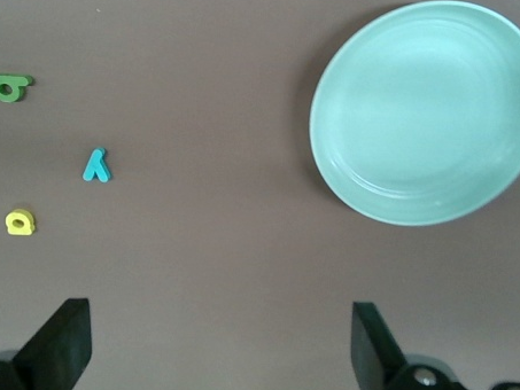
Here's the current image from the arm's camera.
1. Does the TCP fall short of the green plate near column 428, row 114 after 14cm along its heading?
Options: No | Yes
Yes
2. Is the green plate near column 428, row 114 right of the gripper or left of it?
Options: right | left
right
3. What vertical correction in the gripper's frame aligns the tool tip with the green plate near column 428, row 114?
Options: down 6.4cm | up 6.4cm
up 6.4cm
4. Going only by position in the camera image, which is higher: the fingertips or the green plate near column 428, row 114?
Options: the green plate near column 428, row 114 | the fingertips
the green plate near column 428, row 114
